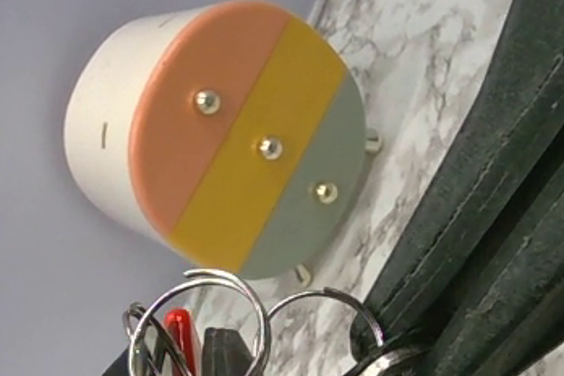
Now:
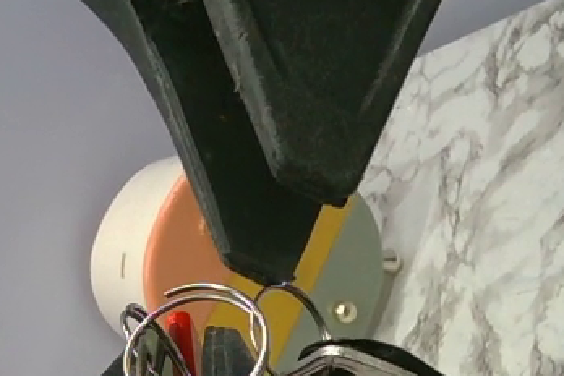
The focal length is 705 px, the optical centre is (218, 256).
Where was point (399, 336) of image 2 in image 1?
[375, 218]
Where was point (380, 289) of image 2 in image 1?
[360, 169]
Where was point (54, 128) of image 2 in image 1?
out of view
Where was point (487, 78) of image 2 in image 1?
out of view
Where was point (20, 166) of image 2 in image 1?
out of view
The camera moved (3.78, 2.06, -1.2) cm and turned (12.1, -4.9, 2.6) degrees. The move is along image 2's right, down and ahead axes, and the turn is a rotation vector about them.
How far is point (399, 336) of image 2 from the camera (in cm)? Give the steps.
In image 1: (375, 218)
Lens distortion: small
Without the rotation = (375, 218) rotated by (-12.1, 4.9, -2.6) degrees = (443, 360)
Shift in x = 443 - 399 = 44 px
Pixels from centre = 443 - 218 = 225 px
Depth = (focal length * move right - pixels from centre * move ahead) / shift = (705 * 3.78 - 225 * (-1.2)) / 44 = (2664.9 - (-270)) / 44 = 2934.9 / 44 = 66.7 cm
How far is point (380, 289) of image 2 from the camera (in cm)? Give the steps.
In image 1: (360, 169)
Lens distortion: small
Without the rotation = (360, 169) rotated by (-12.1, 4.9, -2.6) degrees = (423, 310)
Shift in x = 423 - 380 = 43 px
Pixels from centre = 423 - 218 = 205 px
Depth = (focal length * move right - pixels from centre * move ahead) / shift = (705 * 3.78 - 205 * (-1.2)) / 43 = (2664.9 - (-246)) / 43 = 2910.9 / 43 = 67.7 cm
